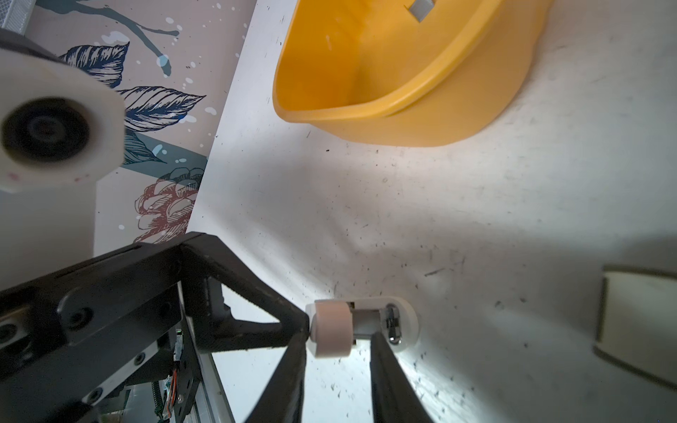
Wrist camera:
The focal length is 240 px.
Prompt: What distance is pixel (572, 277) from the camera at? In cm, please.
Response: 9.1 cm

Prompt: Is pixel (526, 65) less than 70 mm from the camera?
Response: no

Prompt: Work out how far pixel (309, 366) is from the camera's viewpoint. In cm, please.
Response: 18.1 cm

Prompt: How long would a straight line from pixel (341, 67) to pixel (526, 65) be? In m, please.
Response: 0.142 m

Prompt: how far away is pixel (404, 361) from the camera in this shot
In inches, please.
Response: 5.1 in

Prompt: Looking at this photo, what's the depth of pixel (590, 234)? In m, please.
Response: 0.089 m

